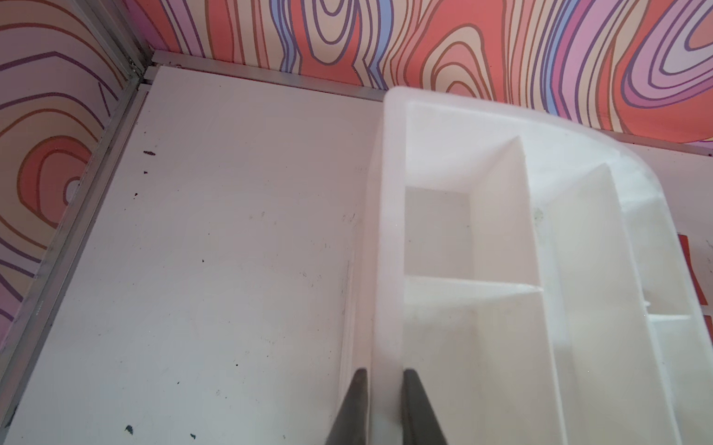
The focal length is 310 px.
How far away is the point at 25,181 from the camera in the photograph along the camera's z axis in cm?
36.1

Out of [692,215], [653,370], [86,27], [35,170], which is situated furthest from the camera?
[692,215]

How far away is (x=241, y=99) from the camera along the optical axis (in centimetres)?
43.2

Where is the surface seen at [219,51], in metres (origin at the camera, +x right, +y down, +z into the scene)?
(-0.193, -0.230, 0.457)

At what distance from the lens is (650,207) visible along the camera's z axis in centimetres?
15.8

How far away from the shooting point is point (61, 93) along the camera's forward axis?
1.267 feet

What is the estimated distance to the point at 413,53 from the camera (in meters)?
0.42

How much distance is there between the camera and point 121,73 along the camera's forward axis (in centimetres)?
46.3

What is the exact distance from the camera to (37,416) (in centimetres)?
30.4

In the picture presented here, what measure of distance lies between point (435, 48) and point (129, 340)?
473 millimetres

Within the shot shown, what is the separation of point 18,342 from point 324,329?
0.30 metres

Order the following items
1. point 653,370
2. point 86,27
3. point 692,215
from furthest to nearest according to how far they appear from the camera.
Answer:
point 692,215, point 86,27, point 653,370

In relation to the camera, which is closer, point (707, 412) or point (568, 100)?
point (707, 412)

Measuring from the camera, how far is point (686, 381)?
5.54 inches

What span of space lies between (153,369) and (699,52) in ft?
2.39

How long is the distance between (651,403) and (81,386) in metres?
0.43

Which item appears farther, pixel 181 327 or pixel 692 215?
pixel 692 215

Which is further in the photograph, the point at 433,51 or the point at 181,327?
the point at 433,51

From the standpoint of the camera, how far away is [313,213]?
385 mm

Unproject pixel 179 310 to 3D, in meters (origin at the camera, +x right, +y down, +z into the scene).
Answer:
(-0.179, 0.084, 0.339)

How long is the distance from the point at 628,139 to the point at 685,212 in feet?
0.44

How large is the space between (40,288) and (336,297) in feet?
1.07

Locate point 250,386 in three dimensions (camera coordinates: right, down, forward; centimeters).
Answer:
(-10.1, 15.0, 32.0)
